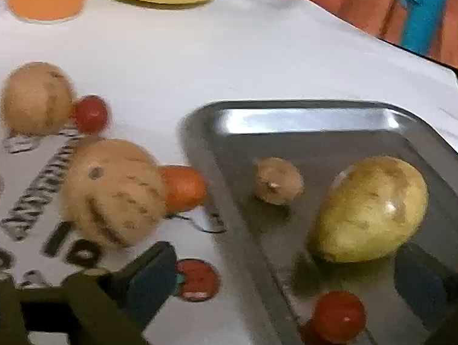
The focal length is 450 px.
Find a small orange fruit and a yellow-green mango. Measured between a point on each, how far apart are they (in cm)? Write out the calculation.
Small orange fruit: at (185, 187), depth ≈ 22.4 cm
Yellow-green mango: at (372, 209), depth ≈ 21.7 cm
Gap across the image ≈ 9.5 cm
Depth gap = 22.4 - 21.7 = 0.7 cm
Total distance = √(gap across the image² + depth gap²) = √(9.5² + 0.7²) = 9.5 cm
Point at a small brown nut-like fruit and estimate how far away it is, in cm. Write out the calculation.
Position in the image: (278, 182)
Opposite edges: (254, 180), (303, 183)
Apparent size = √((303 - 254)² + (183 - 180)²) = 49 px
Actual size ≈ 2.8 cm
Depth = focal length · actual size / apparent size = 450 · 2.8 / 49 = 25.7 cm
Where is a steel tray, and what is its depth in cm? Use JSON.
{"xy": [294, 115], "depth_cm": 33.1}
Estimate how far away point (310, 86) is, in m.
0.41
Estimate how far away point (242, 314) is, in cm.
19.6
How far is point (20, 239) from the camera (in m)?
0.19
